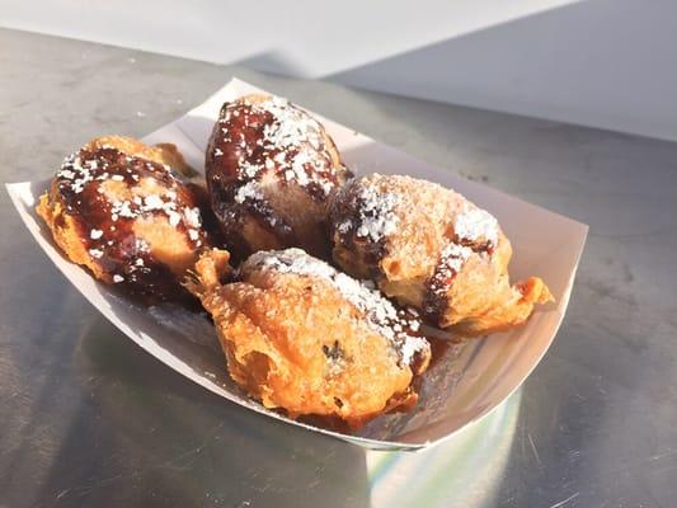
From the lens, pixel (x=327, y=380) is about 28.6 centimetres away.
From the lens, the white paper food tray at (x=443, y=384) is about 32.3 centimetres away.
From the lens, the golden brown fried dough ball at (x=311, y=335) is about 28.6 centimetres away.
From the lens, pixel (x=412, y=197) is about 31.7 centimetres away.
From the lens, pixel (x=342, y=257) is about 32.0 centimetres away.
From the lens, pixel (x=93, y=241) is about 31.8 centimetres away.
